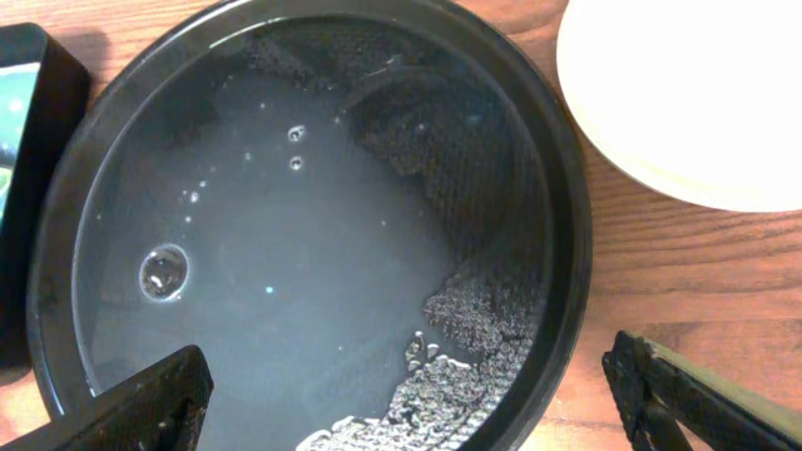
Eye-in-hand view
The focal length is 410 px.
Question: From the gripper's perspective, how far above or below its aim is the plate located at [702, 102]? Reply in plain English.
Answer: The plate located at [702, 102] is 0.038 m up.

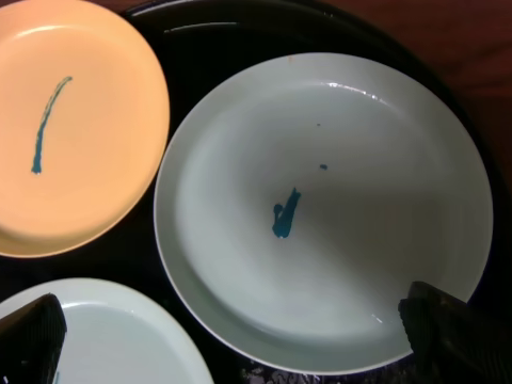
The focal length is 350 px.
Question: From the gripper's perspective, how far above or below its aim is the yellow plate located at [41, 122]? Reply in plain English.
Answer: The yellow plate located at [41, 122] is 0.012 m up.

